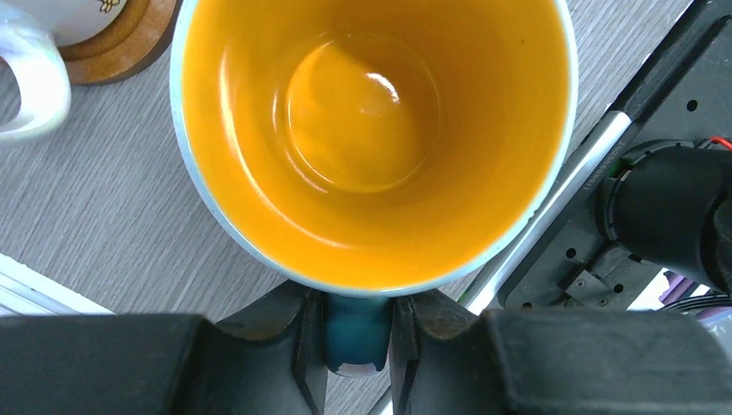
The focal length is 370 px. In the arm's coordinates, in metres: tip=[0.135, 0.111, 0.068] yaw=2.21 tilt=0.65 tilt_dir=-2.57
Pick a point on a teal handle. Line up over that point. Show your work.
Teal handle: at (356, 316)
Going straight down, the gripper lands at: (359, 254)
Error right in the picture ≈ -0.003 m
Error up in the picture ≈ -0.002 m
Picture right, in the arm's axes = (cos(yaw), sin(yaw)) = (cos(2.21), sin(2.21)) = (-0.597, 0.803)
Picture up, in the arm's axes = (-sin(yaw), cos(yaw)) = (-0.803, -0.597)
Move = error right × picture right + error up × picture up = -0.003 × (-0.597, 0.803) + (-0.002) × (-0.803, -0.597) = (0.003, -0.001) m
Target = tip + move = (0.135, 0.111) + (0.003, -0.001) = (0.138, 0.110) m
Length of the move = √(0.003² + (-0.001)²) = 0.003 m
Lined up to begin with (within 0.02 m)? 0.003 < 0.02, so yes
